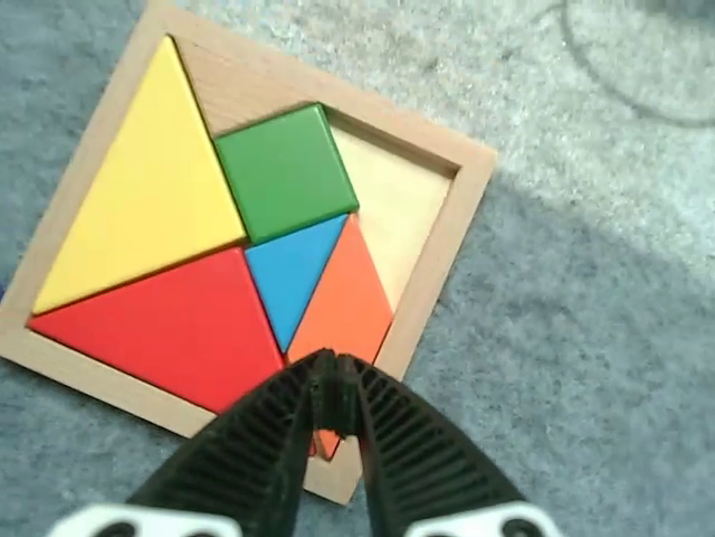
[request] Pulling the red triangle seen at 169,329 to centre it in the picture: is the trailing edge its right or left side?
[reply] Left
[request] Turn this photo 90° to the right: does the red triangle seen at 169,329 end up below or above the blue triangle seen at 292,274?
[reply] Above
[request] With only leftward moves allowed in the camera's view, which of the blue triangle seen at 292,274 or the yellow triangle seen at 146,190 should be moved to close the gap between them?
[reply] The blue triangle
[request] To shift a zoomed-in viewing window from the yellow triangle seen at 146,190 over to the green square, would the window move left or right?
[reply] Right
